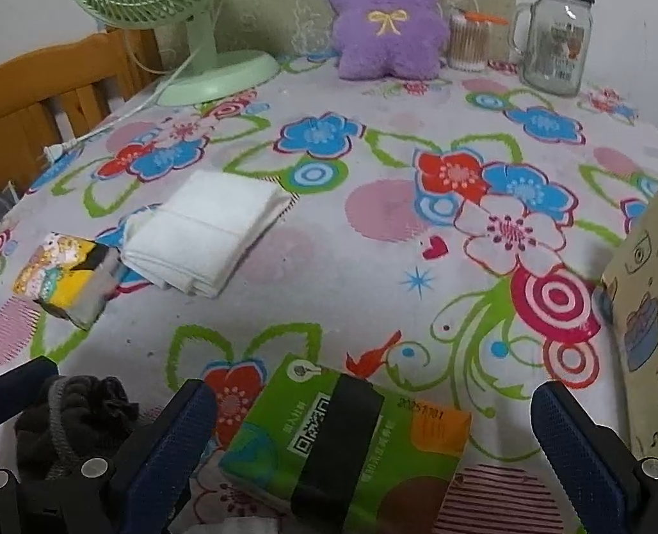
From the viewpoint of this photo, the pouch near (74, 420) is 4.7 in away.
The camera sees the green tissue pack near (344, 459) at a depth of 4.5 in.
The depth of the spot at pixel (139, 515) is 2.6 in.
